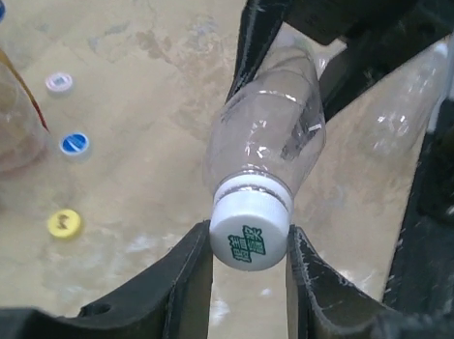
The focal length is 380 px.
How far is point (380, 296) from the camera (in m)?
0.378
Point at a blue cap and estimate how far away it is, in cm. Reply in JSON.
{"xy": [75, 143], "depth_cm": 40.0}
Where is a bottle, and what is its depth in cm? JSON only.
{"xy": [268, 130], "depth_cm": 16.1}
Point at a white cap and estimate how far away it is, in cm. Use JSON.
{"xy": [251, 219], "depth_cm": 12.9}
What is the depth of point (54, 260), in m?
0.349
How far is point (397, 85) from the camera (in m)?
0.481
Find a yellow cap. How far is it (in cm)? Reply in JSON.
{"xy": [64, 224], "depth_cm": 35.7}
